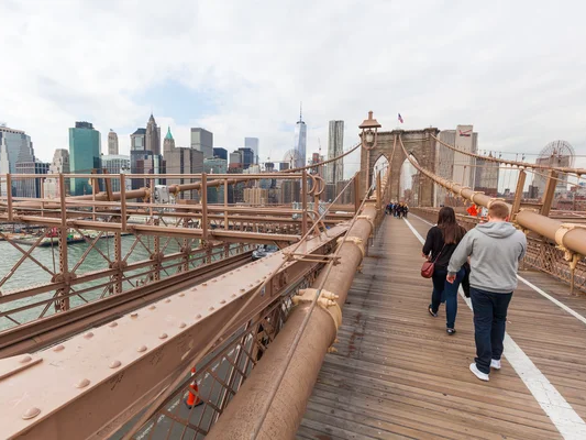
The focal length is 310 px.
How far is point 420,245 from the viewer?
10.9 metres

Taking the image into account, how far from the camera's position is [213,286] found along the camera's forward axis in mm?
2134

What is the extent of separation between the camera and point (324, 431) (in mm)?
2537

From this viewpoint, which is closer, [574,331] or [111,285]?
[574,331]

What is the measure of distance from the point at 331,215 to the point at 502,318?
23.5 ft

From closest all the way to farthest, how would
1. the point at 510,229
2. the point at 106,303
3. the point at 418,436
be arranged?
the point at 418,436, the point at 510,229, the point at 106,303

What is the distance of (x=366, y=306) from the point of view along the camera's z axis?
509 cm

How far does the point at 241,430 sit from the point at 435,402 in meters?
2.13

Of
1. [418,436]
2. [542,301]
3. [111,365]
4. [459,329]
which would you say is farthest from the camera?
[542,301]

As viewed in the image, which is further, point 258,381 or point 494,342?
point 494,342

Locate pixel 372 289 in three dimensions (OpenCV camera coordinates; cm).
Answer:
(150, 133, 593)

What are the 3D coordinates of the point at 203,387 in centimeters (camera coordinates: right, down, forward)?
(-343, 644, 1173)

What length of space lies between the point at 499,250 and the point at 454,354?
1365mm

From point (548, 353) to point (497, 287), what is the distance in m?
1.42

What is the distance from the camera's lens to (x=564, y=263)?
22.6 feet

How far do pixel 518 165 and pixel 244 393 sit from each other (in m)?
18.7

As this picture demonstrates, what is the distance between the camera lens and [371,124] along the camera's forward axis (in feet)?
112

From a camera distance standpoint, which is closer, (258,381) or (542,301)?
(258,381)

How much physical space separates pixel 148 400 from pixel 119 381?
26 centimetres

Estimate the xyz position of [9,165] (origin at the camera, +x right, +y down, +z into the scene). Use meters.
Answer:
(-62.43, -11.96, 65.58)

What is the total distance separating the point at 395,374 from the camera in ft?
10.7

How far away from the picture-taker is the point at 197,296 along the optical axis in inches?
75.3

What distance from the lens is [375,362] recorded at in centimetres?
349
